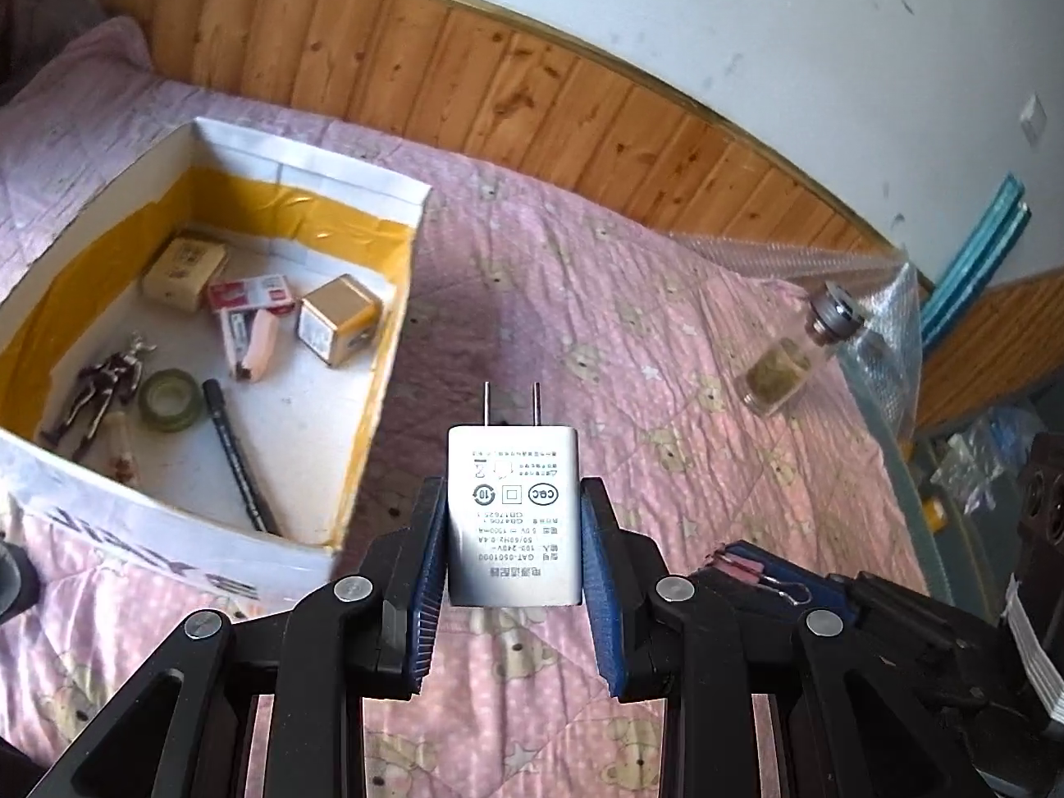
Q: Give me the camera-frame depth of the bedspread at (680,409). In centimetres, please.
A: 52.9 cm.
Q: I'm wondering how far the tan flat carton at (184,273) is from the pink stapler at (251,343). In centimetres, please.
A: 9.2 cm.
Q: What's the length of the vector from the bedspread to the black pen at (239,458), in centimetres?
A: 43.2 cm.
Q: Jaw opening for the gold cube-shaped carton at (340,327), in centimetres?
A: 6.3 cm.
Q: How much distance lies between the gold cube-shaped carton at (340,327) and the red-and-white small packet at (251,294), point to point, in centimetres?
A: 9.5 cm.
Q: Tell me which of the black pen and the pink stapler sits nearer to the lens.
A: The black pen.
